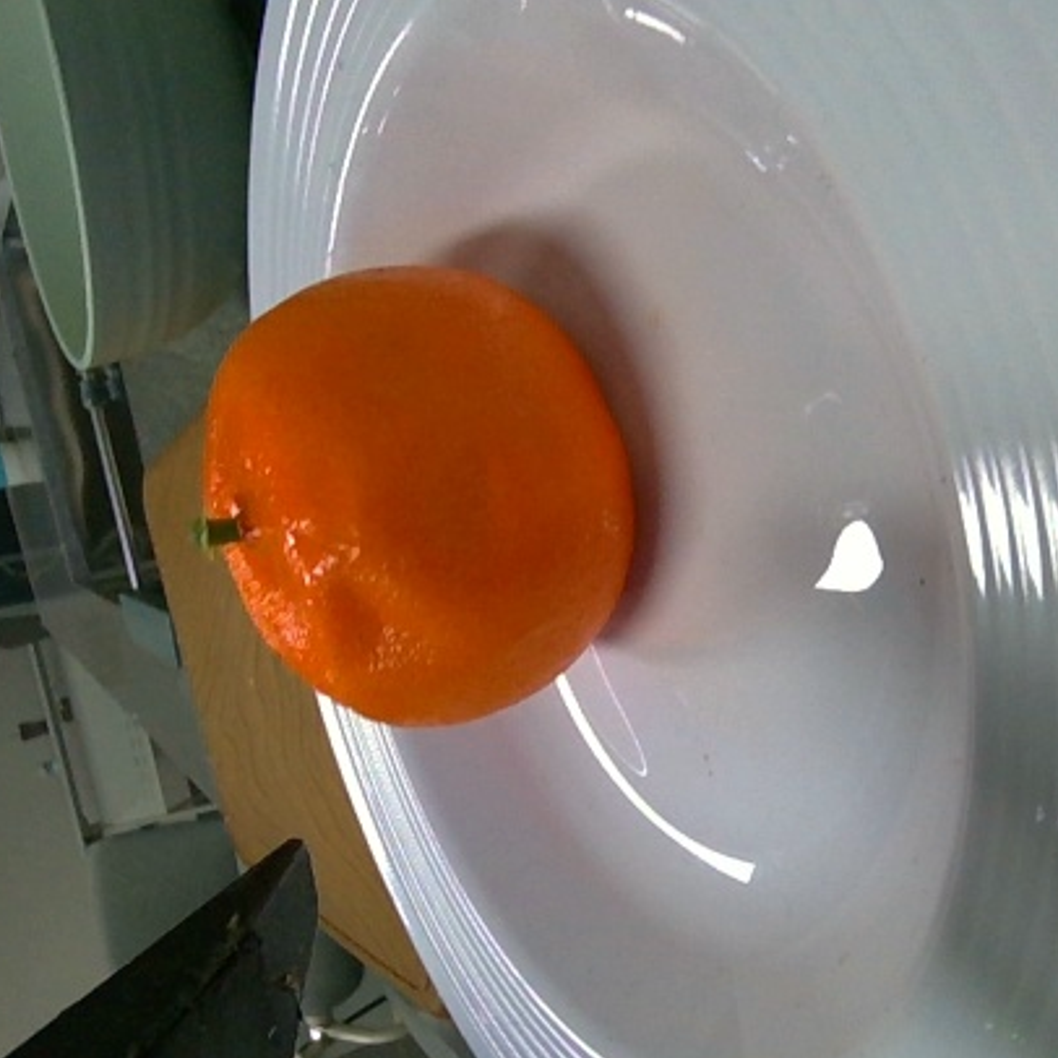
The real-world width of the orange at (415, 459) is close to 6 cm.
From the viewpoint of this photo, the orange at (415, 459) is 14 cm away.
